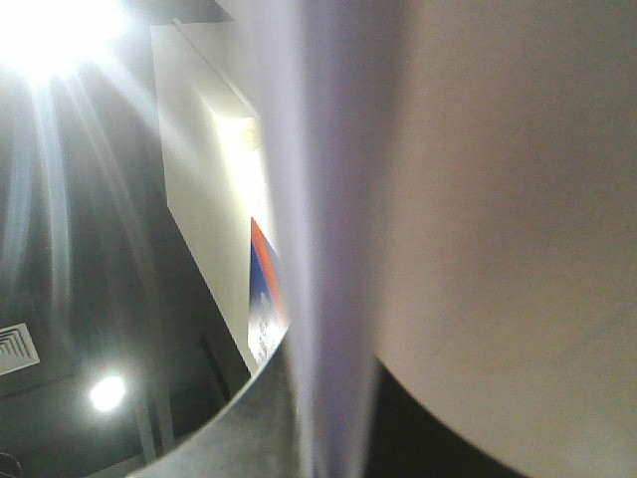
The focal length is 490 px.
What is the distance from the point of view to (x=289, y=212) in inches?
14.71

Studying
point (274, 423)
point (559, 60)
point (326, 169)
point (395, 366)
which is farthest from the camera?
point (395, 366)

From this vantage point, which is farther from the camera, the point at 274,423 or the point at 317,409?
the point at 317,409

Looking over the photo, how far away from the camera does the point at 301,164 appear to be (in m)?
0.268

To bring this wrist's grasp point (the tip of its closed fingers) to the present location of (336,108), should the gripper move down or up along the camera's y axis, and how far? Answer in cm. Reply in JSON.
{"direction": "up", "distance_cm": 7.1}

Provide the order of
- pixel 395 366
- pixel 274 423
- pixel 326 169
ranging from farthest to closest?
pixel 395 366
pixel 326 169
pixel 274 423

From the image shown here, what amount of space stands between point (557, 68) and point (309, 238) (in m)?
0.150

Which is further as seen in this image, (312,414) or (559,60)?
(559,60)

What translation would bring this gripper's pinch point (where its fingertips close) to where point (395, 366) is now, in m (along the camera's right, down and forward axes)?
(0.066, 0.096, 0.315)

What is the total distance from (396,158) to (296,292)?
0.785 ft

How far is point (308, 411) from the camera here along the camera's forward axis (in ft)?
0.245

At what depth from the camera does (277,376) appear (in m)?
0.085

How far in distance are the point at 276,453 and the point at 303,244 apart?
3.20 inches

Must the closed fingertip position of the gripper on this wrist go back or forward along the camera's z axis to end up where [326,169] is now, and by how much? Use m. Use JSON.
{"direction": "forward", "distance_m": 0.045}

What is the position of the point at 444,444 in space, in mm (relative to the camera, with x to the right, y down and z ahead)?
(17, 30, 66)

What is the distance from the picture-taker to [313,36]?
7.74 inches

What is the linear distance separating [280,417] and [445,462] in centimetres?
2.4

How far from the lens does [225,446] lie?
64 millimetres

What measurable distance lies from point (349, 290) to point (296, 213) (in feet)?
0.469

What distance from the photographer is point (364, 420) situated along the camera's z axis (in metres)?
0.073

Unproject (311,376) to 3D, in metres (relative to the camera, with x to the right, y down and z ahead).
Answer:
(-0.002, 0.027, 0.086)

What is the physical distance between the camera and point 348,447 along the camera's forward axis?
6.7 centimetres

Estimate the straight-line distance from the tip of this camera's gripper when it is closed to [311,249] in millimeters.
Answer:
24

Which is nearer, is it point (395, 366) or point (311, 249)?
point (311, 249)

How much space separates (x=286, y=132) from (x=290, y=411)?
317 millimetres

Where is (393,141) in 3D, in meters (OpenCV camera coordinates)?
(0.050, -0.056, 0.339)

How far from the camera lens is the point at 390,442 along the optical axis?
0.220 feet
